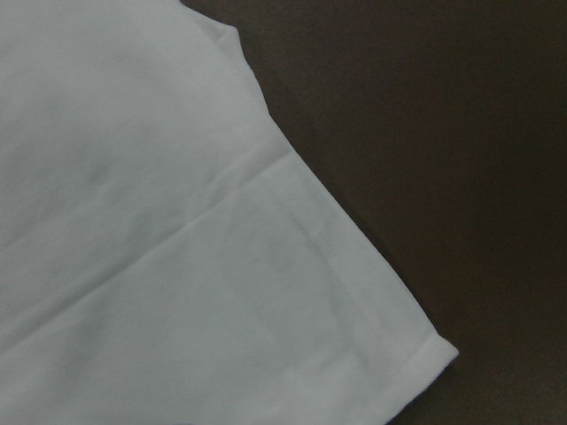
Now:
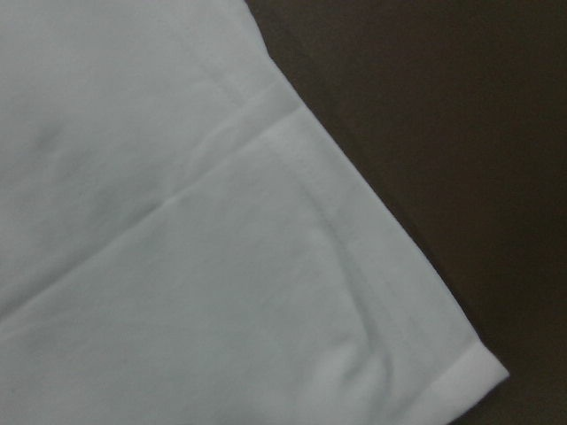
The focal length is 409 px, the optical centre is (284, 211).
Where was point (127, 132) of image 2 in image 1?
[158, 171]
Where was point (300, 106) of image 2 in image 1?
[291, 152]
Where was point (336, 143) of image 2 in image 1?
[319, 181]
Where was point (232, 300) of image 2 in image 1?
[236, 302]
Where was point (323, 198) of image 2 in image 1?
[308, 224]
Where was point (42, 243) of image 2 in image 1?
[92, 256]
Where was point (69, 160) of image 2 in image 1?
[114, 193]
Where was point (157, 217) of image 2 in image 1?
[179, 237]
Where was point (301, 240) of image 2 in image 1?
[290, 256]
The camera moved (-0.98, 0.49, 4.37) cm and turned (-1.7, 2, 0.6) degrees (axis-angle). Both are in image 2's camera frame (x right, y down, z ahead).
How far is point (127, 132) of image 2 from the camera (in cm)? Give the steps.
Match in image 1: (158, 171)
Lens distortion: small
Corrected for the turn = (158, 171) rotated by (1.7, -2, -0.6) degrees = (141, 160)
Disparity in y = 160 - 132 = 28 px
Pixels from centre = 160 - 211 = -51 px
Depth = (focal length × move down - pixels from centre × move ahead) / disparity = (409 × 0.49 - (-51) × 4.37) / 28 = (200.41 - (-222.87)) / 28 = 423.28 / 28 = 15.1 cm
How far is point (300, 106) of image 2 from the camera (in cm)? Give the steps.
Match in image 1: (291, 152)
Lens distortion: small
Corrected for the turn = (291, 152) rotated by (1.7, -2, -0.6) degrees = (276, 140)
Disparity in y = 140 - 106 = 34 px
Pixels from centre = 140 - 211 = -71 px
Depth = (focal length × move down - pixels from centre × move ahead) / disparity = (409 × 0.49 - (-71) × 4.37) / 34 = (200.41 - (-310.27)) / 34 = 510.68 / 34 = 15.0 cm
